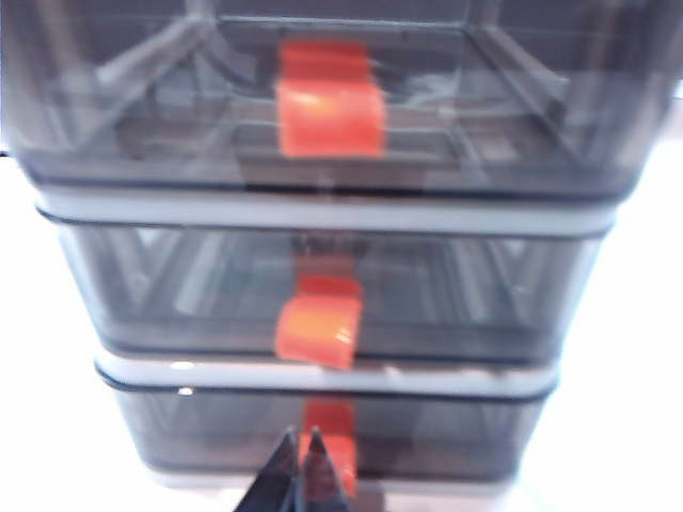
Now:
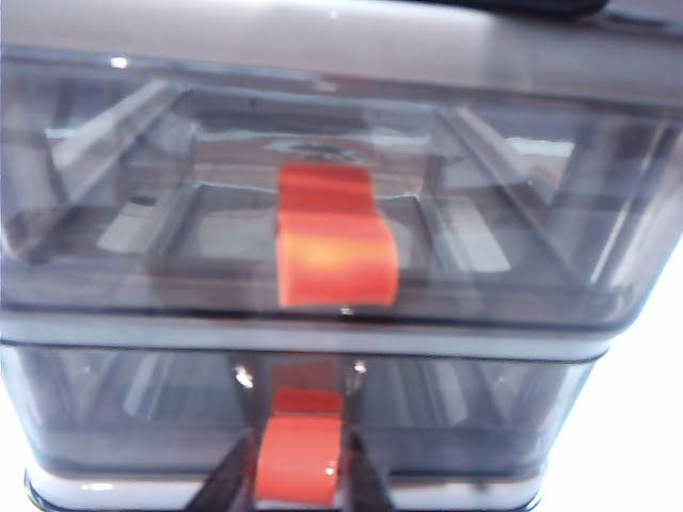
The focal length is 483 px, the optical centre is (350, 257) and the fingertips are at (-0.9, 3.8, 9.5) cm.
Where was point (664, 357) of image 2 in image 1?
out of view
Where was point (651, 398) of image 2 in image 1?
out of view
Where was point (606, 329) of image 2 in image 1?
[607, 199]
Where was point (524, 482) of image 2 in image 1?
[540, 371]
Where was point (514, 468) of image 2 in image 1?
[529, 356]
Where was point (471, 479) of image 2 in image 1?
[488, 367]
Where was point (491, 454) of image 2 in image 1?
[507, 345]
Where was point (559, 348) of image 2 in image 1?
[563, 221]
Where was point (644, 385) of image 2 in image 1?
out of view
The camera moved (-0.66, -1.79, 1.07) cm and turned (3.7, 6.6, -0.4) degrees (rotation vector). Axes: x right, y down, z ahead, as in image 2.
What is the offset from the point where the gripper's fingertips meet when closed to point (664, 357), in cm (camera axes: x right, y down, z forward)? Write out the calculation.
In image 1: out of view, so can't triangulate
Depth ≈ 25.4 cm
Right of the camera = (x − centre x) × depth / focal length = (664 − 350) × 25.4 / 483 = 16.5 cm
Down from the camera = (y − centre y) × depth / focal length = (357 − 257) × 25.4 / 483 = 5.3 cm
Offset = (right, down, depth) − fingertips = (16.5, 5.3, 25.4) − (-0.9, 3.8, 9.5) = (17.4, 1.5, 15.9) cm
Is that point where the fingertips would close? no
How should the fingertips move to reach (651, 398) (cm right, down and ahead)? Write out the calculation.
In image 1: out of view, so can't triangulate
Depth ≈ 22.8 cm
Right of the camera = (x − centre x) × depth / focal length = (651 − 350) × 22.8 / 483 = 14.2 cm
Down from the camera = (y − centre y) × depth / focal length = (398 − 257) × 22.8 / 483 = 6.7 cm
Offset = (right, down, depth) − fingertips = (14.2, 6.7, 22.8) − (-0.9, 3.8, 9.5) = (15.1, 2.9, 13.3) cm
Is that point where the fingertips would close? no
